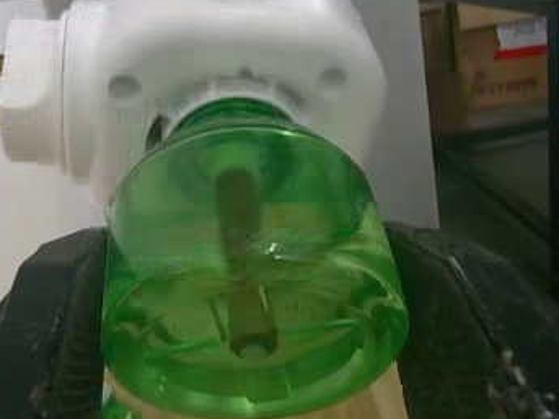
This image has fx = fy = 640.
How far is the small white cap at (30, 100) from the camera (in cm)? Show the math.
Real span ~ 2.6 cm
Edges: (30, 20), (30, 162)
Span in pixels = 162 - 20 = 142 px
Distance = focal length * real span / span in pixels = 640 * 2.6 / 142 = 11.7 cm
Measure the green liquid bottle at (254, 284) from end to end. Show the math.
Real span ~ 5.2 cm
Edges: (254, 100), (254, 418)
Span in pixels = 418 - 100 = 318 px
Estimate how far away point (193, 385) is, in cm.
9.1
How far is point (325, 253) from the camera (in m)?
0.078
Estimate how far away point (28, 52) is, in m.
0.116
